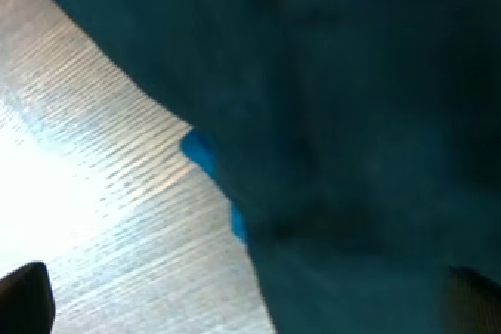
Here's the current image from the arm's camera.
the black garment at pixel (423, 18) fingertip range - 2.6 inches
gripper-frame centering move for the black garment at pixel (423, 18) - right by 1.4 inches; up by 1.9 inches
